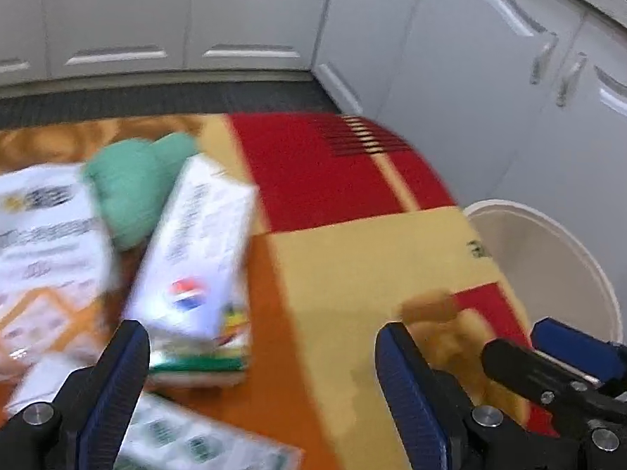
In a per-half count of items, which half's total, left or right, does the red-blue logo add to? -> left
For the quickest grab of the red-blue logo, should the gripper parked at the left or right edge of the picture be used? -> left
